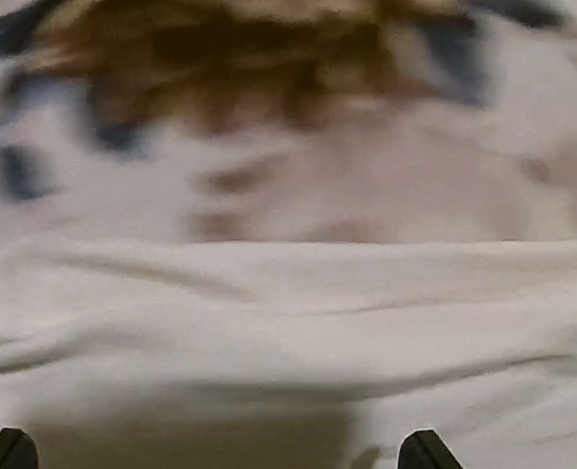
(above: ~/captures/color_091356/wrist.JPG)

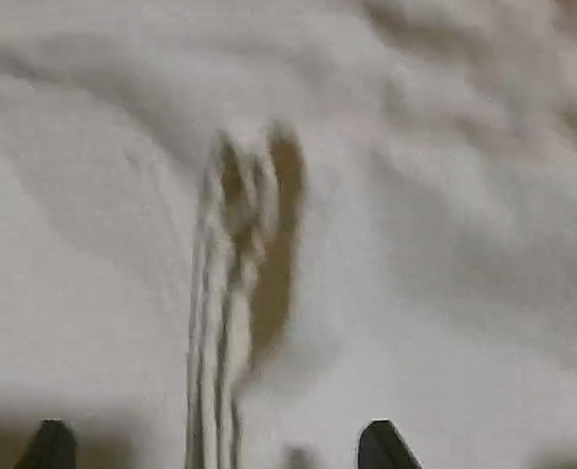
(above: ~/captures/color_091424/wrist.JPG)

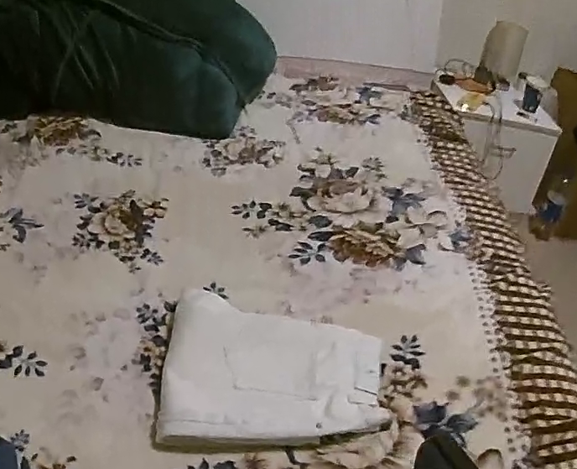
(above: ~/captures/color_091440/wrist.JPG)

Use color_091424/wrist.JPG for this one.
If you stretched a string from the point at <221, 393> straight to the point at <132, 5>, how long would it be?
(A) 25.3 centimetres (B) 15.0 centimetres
(B)

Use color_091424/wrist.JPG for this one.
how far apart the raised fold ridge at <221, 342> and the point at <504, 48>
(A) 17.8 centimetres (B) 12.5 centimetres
(A)

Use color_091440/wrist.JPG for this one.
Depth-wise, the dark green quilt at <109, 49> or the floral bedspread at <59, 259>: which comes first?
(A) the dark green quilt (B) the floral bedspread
(B)

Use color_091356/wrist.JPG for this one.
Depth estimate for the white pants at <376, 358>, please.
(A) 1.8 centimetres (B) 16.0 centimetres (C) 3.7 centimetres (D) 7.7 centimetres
(B)

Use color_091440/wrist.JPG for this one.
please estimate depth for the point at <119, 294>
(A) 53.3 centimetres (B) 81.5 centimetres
(B)

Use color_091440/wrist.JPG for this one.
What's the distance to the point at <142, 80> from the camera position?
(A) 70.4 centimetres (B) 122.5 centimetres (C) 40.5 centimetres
(B)

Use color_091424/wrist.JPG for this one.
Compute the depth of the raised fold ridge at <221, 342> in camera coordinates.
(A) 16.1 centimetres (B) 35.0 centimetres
(A)

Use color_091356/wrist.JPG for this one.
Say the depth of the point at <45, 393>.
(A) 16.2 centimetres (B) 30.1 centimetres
(A)

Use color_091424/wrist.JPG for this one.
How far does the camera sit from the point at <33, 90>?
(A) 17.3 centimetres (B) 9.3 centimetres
(A)

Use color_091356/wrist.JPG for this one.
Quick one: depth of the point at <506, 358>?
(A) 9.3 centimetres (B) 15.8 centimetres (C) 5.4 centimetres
(B)

